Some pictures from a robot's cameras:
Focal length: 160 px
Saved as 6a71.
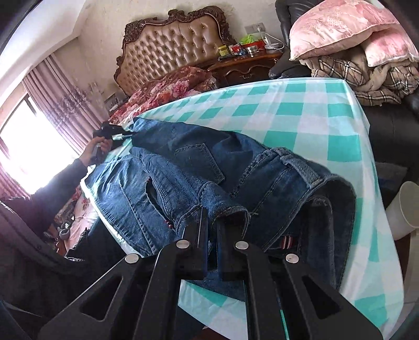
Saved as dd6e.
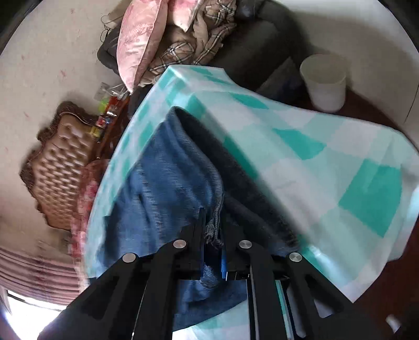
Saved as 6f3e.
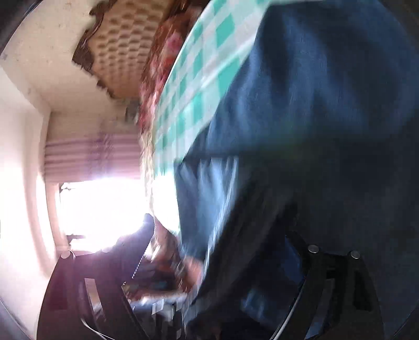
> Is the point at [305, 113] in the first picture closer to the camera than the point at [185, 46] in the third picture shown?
yes
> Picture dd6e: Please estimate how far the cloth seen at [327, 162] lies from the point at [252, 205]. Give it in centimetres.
9.6
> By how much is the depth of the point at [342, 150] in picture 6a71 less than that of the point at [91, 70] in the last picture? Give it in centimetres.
106.4
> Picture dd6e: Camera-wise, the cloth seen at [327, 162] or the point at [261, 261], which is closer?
point at [261, 261]
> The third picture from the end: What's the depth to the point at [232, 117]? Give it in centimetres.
37.2
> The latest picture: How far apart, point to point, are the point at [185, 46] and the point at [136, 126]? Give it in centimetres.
256.4
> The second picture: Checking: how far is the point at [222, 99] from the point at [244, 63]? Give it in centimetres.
44.2
